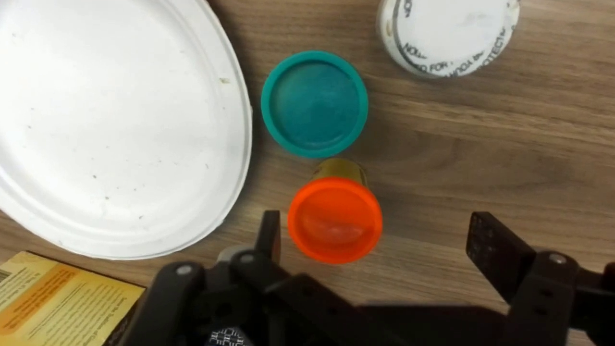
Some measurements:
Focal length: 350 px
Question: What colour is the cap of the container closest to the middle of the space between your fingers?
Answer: Orange.

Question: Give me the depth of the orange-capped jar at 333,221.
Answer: I'd estimate 17.6cm.

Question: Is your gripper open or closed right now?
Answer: It's open.

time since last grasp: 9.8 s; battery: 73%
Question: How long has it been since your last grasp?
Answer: It has been 9.8 seconds since my last grasp.

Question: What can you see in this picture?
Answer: I see a round white plate, a jar with an orange cap, a round container with a teal lid and a white-lidded container on a wooden surface, with black gripper fingers at the bottom.

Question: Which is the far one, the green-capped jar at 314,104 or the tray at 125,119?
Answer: The tray, I'd say.

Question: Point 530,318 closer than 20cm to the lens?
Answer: yes

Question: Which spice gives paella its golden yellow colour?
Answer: Saffron.

